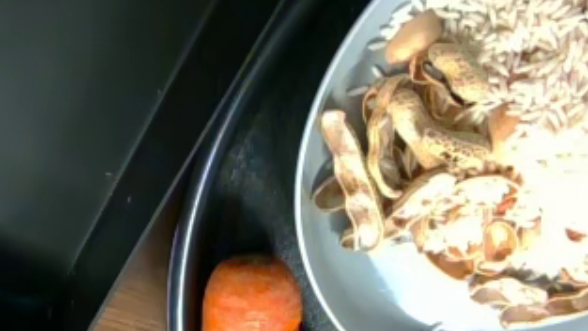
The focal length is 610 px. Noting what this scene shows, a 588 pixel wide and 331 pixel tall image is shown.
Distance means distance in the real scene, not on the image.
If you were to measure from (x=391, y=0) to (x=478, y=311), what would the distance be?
0.123 m

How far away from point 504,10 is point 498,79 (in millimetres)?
20

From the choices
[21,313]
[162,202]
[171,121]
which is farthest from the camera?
[21,313]

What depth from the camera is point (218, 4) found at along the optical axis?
0.613 feet

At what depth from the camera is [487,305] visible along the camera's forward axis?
0.236 meters

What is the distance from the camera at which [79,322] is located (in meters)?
0.192

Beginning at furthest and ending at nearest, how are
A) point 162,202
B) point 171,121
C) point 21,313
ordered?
1. point 21,313
2. point 171,121
3. point 162,202

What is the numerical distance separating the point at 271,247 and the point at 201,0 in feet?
0.287

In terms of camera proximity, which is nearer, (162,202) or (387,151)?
(162,202)

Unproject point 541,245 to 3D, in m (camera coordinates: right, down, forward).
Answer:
(0.084, 0.028, 0.221)

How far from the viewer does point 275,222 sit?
0.215 metres

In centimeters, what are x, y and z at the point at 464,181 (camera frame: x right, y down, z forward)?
(5.3, 0.5, 20.3)

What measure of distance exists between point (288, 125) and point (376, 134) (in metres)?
0.028

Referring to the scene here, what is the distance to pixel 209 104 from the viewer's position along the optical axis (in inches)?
7.19

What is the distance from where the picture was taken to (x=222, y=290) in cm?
19.5

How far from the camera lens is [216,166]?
0.607 feet

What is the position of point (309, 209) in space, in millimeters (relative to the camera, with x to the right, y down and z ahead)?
(4, 14, 199)

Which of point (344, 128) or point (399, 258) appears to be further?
point (399, 258)

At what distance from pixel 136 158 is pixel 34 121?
3.5cm

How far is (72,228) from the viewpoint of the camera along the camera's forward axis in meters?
0.207

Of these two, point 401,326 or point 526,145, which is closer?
point 526,145

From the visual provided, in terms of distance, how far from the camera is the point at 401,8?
0.189m

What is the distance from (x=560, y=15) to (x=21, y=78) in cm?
16.5
